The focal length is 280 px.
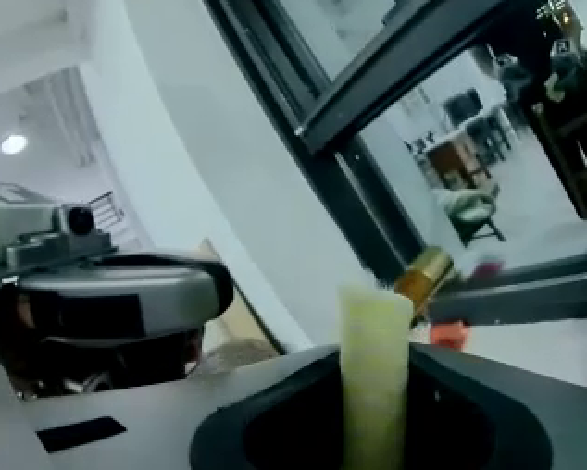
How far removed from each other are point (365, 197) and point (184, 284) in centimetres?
75.3

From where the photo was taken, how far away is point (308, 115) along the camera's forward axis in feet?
2.220

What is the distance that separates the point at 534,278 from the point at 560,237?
0.238 m

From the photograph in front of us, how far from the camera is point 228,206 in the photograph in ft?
2.172

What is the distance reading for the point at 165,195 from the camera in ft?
3.694

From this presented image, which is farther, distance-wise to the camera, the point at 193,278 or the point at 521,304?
the point at 521,304

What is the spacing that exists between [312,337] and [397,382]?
2.082 ft

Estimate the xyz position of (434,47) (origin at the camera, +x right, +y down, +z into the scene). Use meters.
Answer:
(0.220, -0.319, 0.367)

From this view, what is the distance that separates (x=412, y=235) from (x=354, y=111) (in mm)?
475

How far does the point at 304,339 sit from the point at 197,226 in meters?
0.517

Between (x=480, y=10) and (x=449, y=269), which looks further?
(x=480, y=10)

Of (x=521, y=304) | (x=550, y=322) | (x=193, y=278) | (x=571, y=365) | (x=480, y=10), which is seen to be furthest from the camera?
(x=521, y=304)

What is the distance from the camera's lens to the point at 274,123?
2.434ft

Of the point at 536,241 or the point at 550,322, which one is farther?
the point at 536,241

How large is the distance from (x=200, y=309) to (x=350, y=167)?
761 mm

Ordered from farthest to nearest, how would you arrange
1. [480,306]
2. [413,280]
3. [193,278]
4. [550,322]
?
[480,306] → [550,322] → [413,280] → [193,278]

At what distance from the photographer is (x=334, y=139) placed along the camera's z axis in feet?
2.295

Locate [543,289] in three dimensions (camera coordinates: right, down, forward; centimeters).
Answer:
(55.5, 14.2, 47.1)

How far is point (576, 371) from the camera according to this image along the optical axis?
30.4 cm

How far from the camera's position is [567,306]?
0.390 m

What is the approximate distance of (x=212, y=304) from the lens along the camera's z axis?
126 mm

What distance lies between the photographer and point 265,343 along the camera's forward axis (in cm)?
86.6

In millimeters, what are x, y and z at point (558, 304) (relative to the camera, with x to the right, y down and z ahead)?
(533, 164, 408)
